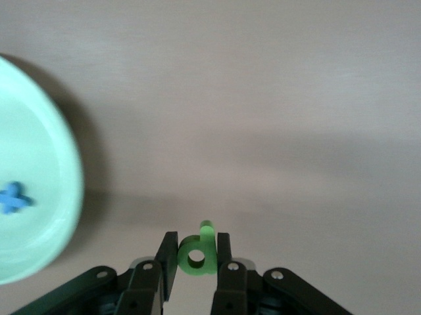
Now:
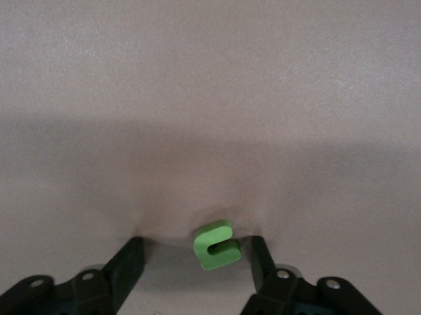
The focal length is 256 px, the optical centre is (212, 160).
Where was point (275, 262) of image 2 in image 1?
on the gripper
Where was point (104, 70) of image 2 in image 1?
[289, 244]
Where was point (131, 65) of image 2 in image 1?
[304, 242]
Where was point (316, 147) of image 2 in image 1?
[401, 285]
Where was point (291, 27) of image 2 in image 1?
[393, 226]
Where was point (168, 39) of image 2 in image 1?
[326, 230]
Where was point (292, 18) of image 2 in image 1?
[395, 221]
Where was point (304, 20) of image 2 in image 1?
[401, 222]
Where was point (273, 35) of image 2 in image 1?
[383, 229]
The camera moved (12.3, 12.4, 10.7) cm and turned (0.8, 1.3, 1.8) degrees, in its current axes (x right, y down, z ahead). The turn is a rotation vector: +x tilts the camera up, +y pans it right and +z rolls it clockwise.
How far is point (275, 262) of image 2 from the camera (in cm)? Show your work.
In image 1: it moves with the camera, so can't triangulate
Depth by eye: about 15.2 cm
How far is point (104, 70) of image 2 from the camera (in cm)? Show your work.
In image 1: (289, 244)
Lens distortion: small
With the camera's turn undone = (289, 244) rotated by (-0.8, -1.3, -1.8) degrees = (286, 245)
Parallax in x = 286 - 104 = 182 px
Pixels from centre = 286 - 212 = 74 px
Depth = (focal length * move right - pixels from centre * move ahead) / parallax = (256 * 12.3 - 74 * 10.7) / 182 = (3148.8 - 791.8) / 182 = 2357 / 182 = 13.0 cm
